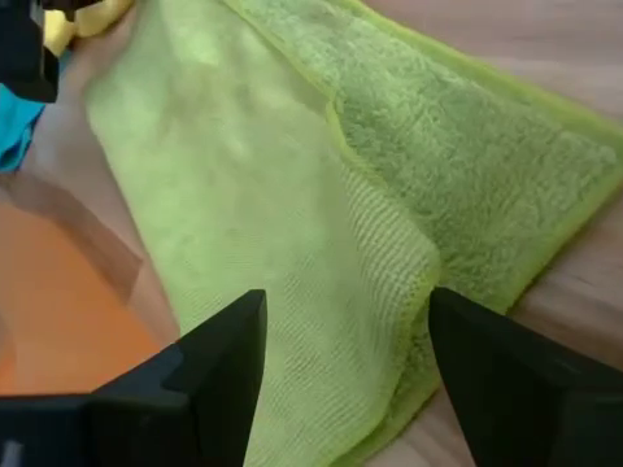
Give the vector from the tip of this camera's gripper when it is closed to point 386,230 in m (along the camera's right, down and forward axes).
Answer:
(0.013, -0.020, 0.027)

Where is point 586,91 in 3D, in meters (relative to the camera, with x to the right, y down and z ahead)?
(0.074, -0.038, 0.113)

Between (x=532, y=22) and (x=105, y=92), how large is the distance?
0.292 metres

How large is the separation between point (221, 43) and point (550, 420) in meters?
0.227

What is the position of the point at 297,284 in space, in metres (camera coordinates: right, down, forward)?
(-0.005, 0.020, 0.163)

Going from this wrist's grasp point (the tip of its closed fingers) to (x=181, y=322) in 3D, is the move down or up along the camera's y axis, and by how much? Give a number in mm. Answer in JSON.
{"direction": "down", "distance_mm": 24}

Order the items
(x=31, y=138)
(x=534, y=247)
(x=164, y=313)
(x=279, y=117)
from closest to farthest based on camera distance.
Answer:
(x=534, y=247) → (x=279, y=117) → (x=164, y=313) → (x=31, y=138)

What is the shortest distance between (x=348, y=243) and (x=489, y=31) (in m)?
0.082

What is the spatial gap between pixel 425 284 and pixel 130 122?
238 mm

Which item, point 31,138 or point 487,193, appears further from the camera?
point 31,138

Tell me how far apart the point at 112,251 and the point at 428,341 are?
0.224 metres

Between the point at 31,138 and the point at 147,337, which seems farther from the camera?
the point at 31,138

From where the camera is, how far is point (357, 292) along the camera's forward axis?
0.141 meters

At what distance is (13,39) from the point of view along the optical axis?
0.876 feet

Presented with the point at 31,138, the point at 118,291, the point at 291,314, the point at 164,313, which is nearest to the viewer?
the point at 291,314

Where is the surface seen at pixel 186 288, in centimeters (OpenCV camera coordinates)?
(-6.2, 2.7, 20.8)

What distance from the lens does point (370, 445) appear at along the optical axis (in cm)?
13.0

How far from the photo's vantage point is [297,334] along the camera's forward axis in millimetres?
157

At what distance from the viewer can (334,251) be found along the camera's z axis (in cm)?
15.3

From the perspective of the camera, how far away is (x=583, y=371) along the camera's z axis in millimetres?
64

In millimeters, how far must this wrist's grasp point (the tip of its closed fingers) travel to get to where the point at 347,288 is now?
37

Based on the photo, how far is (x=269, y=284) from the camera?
0.567ft

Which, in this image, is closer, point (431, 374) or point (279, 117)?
point (431, 374)

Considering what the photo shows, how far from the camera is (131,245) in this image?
0.847 feet

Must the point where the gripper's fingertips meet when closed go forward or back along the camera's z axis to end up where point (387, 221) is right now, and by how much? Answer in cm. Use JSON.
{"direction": "forward", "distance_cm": 2.8}

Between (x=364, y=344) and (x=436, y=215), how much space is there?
0.047m

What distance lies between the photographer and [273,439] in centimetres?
15.5
